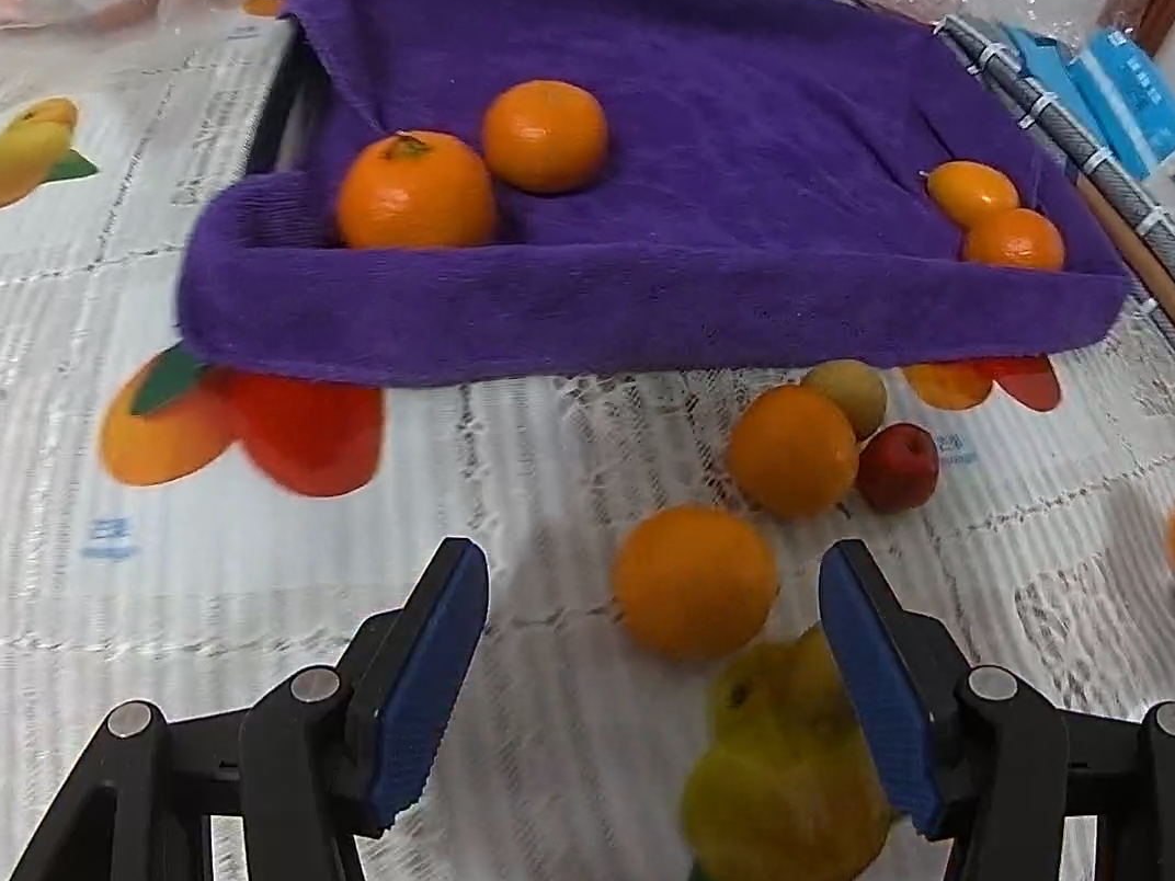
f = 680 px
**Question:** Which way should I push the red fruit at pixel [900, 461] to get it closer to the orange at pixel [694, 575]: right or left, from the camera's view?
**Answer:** Left

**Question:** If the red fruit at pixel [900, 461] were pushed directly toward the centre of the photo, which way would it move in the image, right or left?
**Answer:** Left

